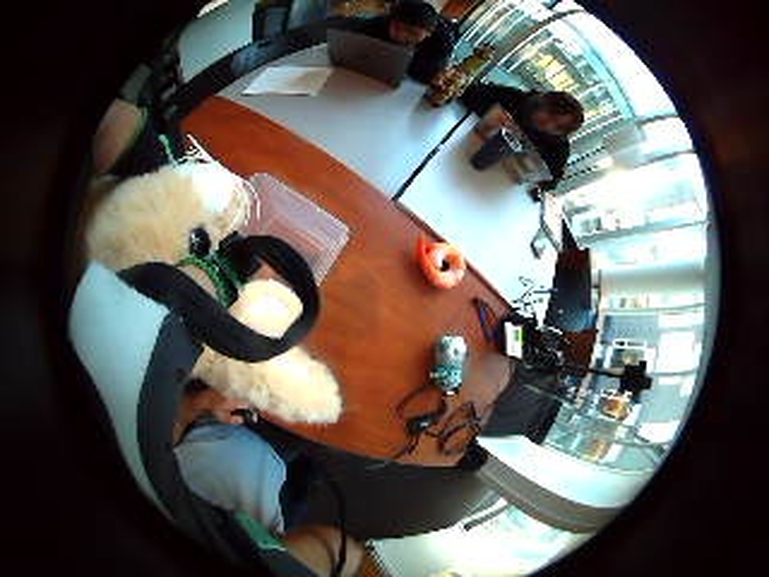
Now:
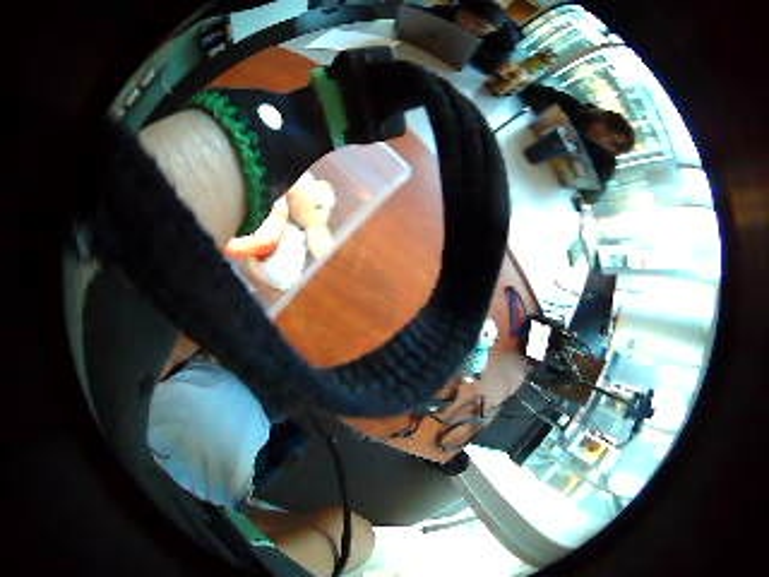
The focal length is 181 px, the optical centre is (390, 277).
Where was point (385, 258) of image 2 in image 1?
[349, 304]
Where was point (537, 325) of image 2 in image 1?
[510, 326]
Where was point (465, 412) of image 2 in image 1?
[458, 419]
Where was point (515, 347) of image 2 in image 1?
[494, 348]
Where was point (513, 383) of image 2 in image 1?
[500, 381]
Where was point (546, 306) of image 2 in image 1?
[517, 305]
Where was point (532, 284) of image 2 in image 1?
[498, 289]
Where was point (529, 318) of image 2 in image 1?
[502, 321]
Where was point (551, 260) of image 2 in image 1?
[514, 260]
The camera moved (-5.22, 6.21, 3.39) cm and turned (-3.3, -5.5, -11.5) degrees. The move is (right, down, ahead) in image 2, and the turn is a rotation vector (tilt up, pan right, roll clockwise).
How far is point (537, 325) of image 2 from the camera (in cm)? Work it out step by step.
Match in image 1: (510, 326)
Lens distortion: too large to triangulate
Estimated depth ≈ 44.5 cm
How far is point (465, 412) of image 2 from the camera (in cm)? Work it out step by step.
Match in image 1: (458, 419)
Lens distortion: too large to triangulate
Estimated depth ≈ 44.6 cm
